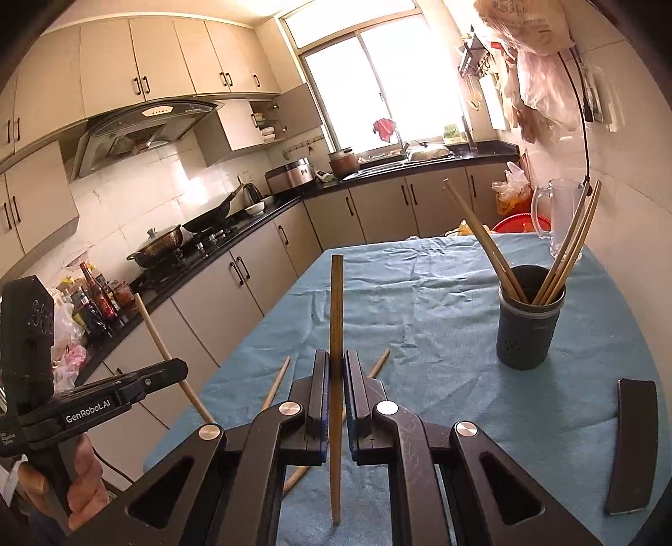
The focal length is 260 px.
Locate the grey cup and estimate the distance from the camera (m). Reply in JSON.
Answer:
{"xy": [527, 324], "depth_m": 0.202}

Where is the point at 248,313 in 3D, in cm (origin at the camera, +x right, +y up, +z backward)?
(-41.8, -11.6, -125.7)

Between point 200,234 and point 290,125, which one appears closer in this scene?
point 200,234

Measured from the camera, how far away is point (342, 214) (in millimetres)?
1650

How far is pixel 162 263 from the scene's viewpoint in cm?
110.3

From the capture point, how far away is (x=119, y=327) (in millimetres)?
696

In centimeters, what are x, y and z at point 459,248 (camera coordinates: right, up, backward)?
(28.4, 9.3, -51.4)

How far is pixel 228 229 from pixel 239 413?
1.272 m

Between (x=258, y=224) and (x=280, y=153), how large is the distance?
1.173 m

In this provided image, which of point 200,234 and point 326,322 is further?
point 200,234

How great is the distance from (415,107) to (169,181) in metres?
1.831

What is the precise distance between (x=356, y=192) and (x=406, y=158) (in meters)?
0.494

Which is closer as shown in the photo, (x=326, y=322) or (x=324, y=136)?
(x=326, y=322)

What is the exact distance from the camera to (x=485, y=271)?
16.16 inches

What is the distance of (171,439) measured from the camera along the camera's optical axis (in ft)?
0.974

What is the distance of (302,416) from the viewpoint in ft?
0.241

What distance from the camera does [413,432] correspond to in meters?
0.063

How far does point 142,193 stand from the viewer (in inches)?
45.97
